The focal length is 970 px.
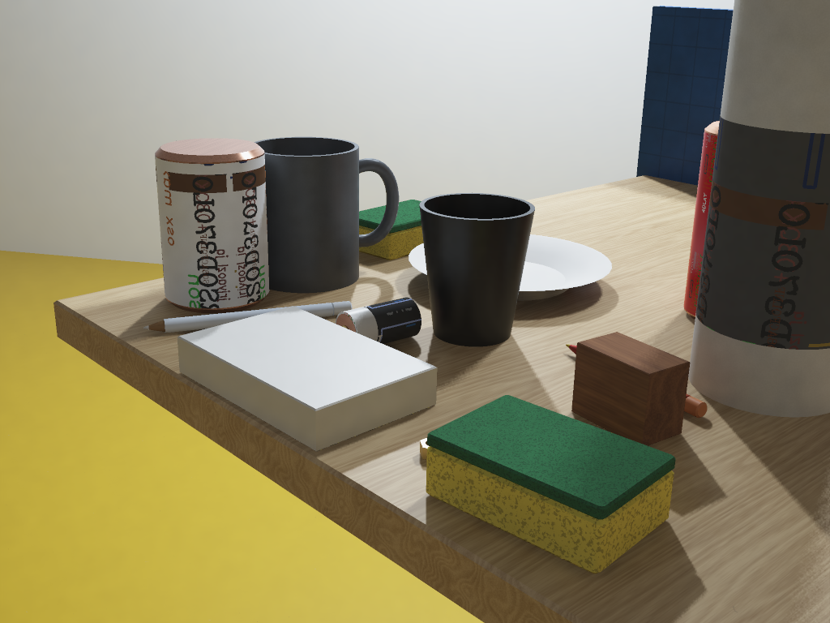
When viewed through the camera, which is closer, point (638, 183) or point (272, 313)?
point (272, 313)

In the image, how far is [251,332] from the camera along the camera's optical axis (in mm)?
574

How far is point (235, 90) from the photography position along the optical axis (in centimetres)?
315.6

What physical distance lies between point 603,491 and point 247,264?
1.158 feet

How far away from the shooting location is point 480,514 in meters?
0.425

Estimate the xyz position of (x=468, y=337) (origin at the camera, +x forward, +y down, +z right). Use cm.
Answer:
(62.0, 1.7, 3.4)

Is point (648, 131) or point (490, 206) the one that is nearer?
point (490, 206)

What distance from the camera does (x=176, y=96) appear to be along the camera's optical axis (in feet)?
10.517

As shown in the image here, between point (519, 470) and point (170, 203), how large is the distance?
0.348 m

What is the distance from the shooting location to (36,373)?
8.221ft

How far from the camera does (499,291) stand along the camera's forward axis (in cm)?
60.9

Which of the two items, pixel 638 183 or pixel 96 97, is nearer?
pixel 638 183

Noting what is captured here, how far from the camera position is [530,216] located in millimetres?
602

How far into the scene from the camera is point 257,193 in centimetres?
66.2

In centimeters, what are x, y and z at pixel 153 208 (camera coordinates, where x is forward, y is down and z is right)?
(335.9, -35.5, -90.5)

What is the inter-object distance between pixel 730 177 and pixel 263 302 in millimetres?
335

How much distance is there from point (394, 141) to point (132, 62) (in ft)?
3.002

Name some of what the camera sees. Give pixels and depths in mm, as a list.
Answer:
- can (213, 224): 647 mm
- mug (318, 212): 699 mm
